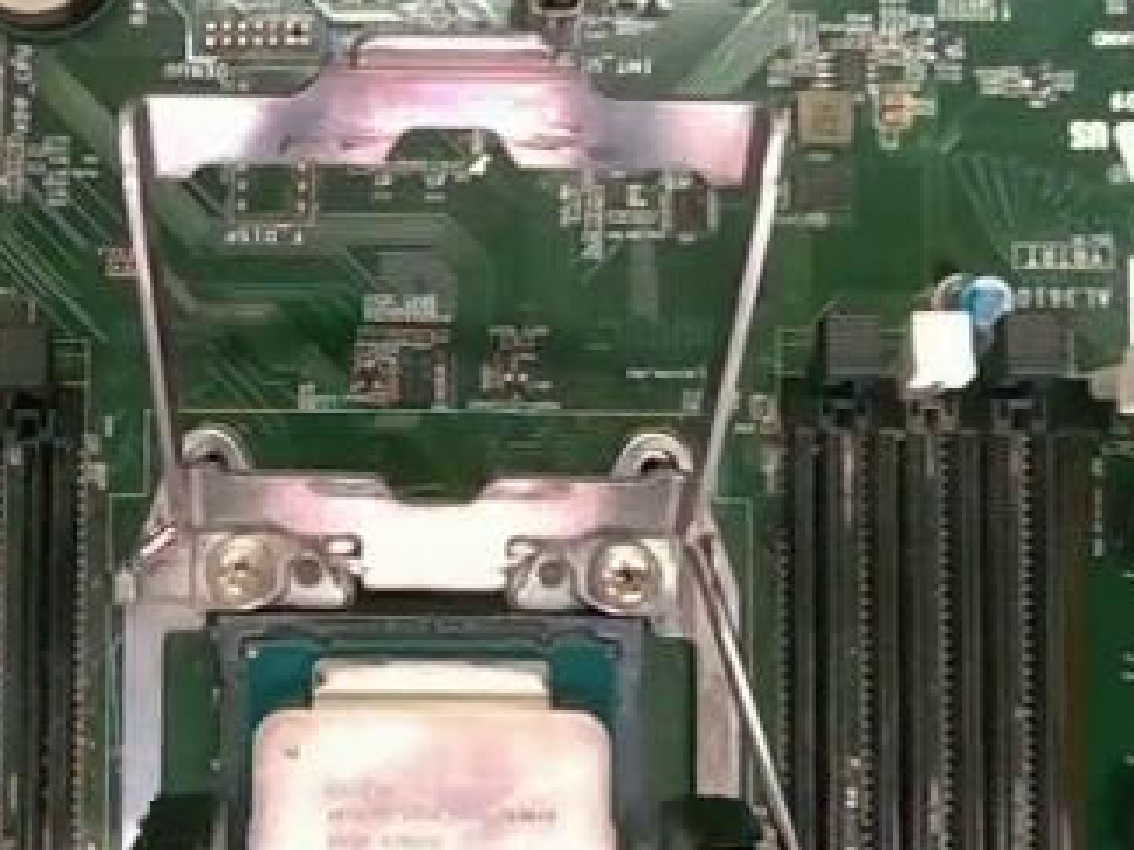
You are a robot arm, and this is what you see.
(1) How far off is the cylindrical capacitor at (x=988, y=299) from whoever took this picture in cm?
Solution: 16.6 centimeters.
